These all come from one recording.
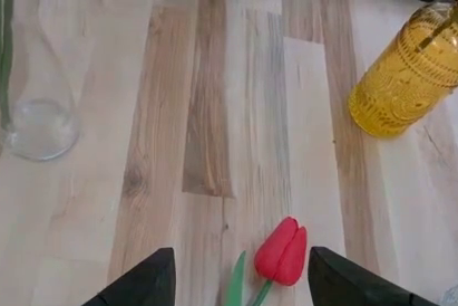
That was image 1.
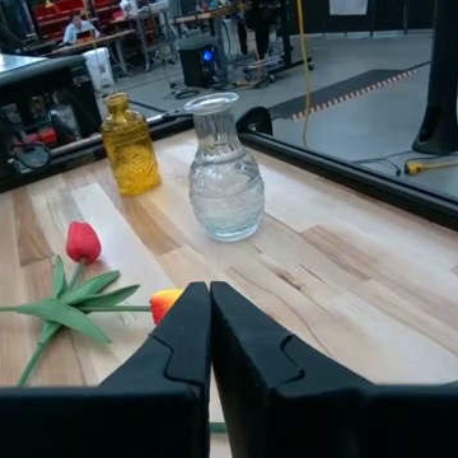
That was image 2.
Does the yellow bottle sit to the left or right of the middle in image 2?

left

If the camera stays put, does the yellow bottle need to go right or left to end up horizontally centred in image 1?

left

